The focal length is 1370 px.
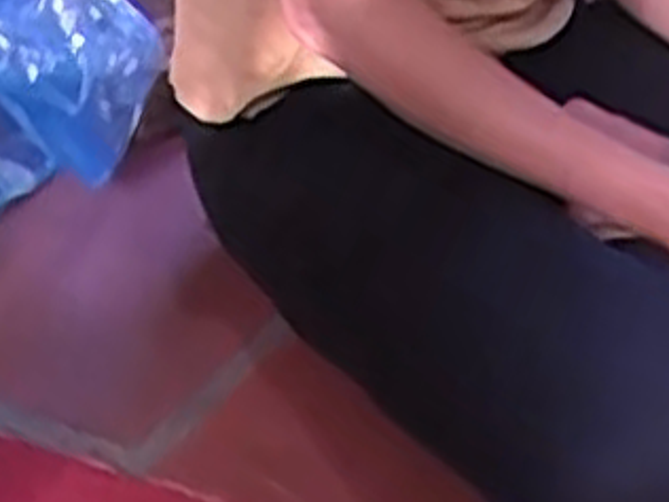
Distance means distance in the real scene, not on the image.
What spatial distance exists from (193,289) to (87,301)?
0.10m

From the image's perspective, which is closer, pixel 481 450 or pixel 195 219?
pixel 481 450

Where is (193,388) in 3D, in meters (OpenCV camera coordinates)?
(-0.094, 0.092, 0.913)

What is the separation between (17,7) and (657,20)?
0.45m

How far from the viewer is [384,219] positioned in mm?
815

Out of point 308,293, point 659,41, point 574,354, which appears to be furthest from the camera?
point 659,41

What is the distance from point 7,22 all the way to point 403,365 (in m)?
0.35

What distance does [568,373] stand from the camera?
0.70 m

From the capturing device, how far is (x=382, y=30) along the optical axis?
798 millimetres

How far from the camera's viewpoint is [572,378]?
699 mm

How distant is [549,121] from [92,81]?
1.094 feet

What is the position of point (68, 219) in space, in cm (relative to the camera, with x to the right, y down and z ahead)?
(-21.2, -2.5, 108.3)

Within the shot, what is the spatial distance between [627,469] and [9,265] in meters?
0.56

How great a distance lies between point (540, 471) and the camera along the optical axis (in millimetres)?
735

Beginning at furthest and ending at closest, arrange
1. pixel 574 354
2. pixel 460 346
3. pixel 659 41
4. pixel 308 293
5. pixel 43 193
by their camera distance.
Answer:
pixel 43 193, pixel 659 41, pixel 308 293, pixel 460 346, pixel 574 354

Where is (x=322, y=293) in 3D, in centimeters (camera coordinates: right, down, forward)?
(-0.8, 2.7, 87.9)

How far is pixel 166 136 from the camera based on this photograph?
1101mm

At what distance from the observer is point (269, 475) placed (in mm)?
791

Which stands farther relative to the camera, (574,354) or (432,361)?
(432,361)

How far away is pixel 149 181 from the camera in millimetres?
1081

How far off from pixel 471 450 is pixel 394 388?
0.238 feet

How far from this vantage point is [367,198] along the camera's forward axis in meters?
0.83
